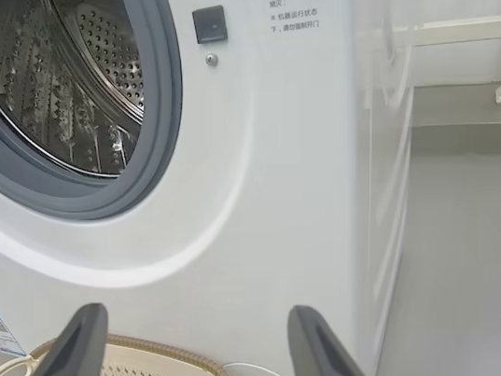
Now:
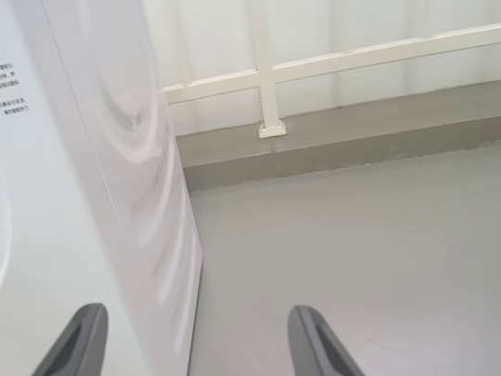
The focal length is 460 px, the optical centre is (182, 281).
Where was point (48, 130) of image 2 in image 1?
[336, 55]
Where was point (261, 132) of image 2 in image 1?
[500, 96]
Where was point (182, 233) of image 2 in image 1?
[399, 209]
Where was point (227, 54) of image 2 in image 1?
out of view
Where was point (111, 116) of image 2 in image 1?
[386, 49]
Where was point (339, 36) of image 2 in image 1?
out of view
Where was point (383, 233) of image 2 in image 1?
out of view
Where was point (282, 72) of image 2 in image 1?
out of view
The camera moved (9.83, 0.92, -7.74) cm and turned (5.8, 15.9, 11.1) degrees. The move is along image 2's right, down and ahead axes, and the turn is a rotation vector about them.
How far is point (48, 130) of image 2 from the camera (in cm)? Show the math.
In image 1: (336, 55)
Lens distortion: small
Without the rotation = (336, 55) rotated by (-5.8, -15.9, -11.1) degrees = (162, 106)
Shift in x = 162 - 48 = 114 px
Pixels from centre = 162 - 182 = -20 px
Depth = (focal length × move right - pixels from centre × move ahead) / shift = (460 × 9.83 - (-20) × (-7.74)) / 114 = (4521.8 - 154.8) / 114 = 4367 / 114 = 38.3 cm
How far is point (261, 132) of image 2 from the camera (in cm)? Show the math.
In image 1: (500, 96)
Lens distortion: too large to triangulate
Estimated depth ≈ 124.4 cm
